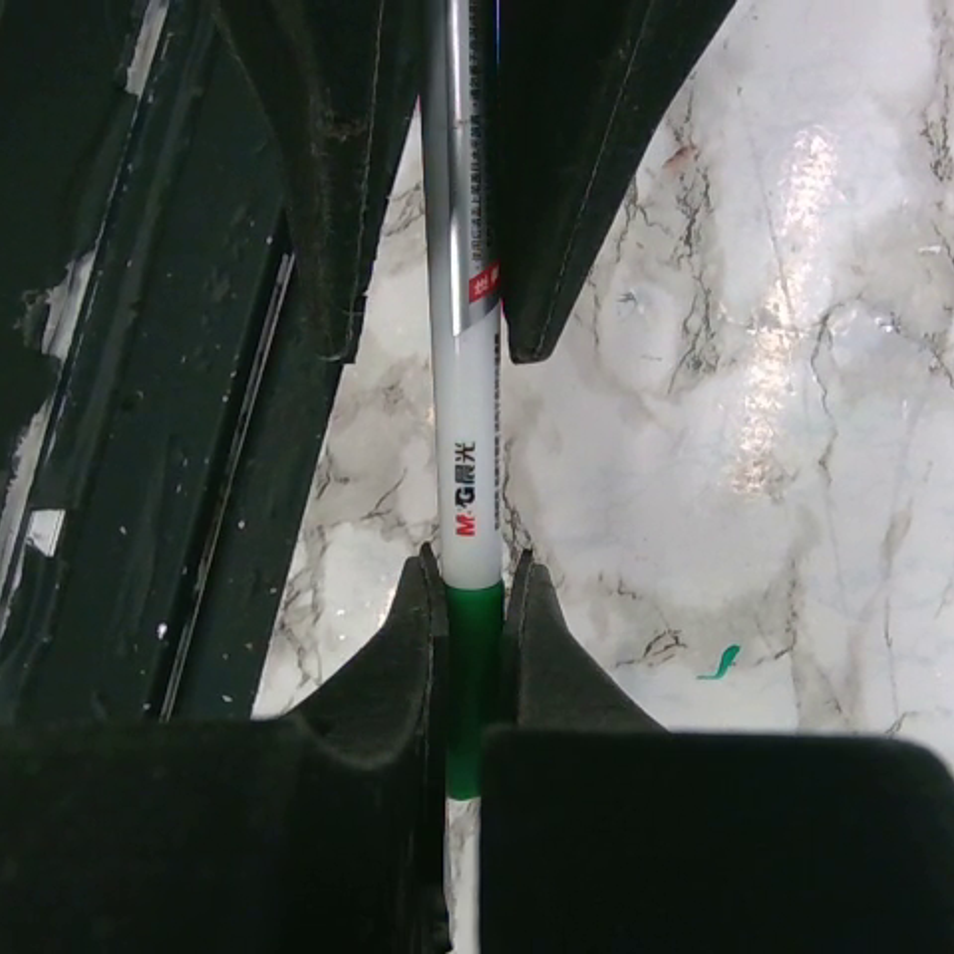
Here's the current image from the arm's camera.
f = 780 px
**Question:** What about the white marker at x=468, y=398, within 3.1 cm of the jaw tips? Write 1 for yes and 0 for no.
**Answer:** 0

